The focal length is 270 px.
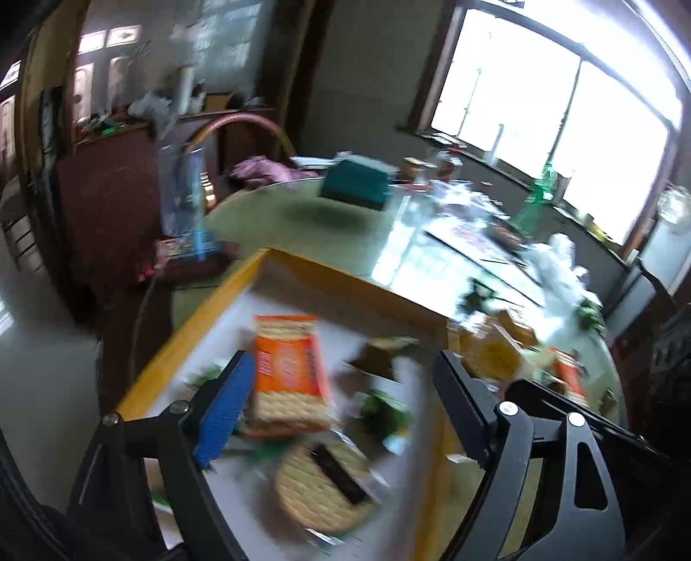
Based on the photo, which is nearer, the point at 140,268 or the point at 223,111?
the point at 140,268

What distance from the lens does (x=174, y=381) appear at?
182 millimetres

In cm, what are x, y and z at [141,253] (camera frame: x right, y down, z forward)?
(-30.8, -4.8, 32.0)

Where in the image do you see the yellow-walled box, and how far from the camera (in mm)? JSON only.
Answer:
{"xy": [346, 276], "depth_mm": 293}

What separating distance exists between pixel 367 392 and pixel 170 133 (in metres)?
1.273

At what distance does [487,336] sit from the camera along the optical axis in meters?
0.282

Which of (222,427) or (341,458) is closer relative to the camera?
(222,427)

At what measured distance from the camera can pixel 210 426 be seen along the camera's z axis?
0.069m

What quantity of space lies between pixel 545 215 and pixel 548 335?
21.92 inches

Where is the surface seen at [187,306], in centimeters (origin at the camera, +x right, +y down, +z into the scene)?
(-19.3, 2.7, 28.9)

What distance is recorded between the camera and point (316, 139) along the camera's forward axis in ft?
5.557

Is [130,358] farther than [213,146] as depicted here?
No

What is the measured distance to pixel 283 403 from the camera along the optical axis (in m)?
0.180

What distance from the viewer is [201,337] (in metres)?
0.218

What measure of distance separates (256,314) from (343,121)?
1.753 metres

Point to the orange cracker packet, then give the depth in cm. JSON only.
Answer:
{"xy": [287, 373], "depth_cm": 20.2}

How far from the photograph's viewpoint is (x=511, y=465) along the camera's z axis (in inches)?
1.80

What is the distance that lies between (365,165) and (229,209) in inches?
11.02

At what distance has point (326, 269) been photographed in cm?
29.3
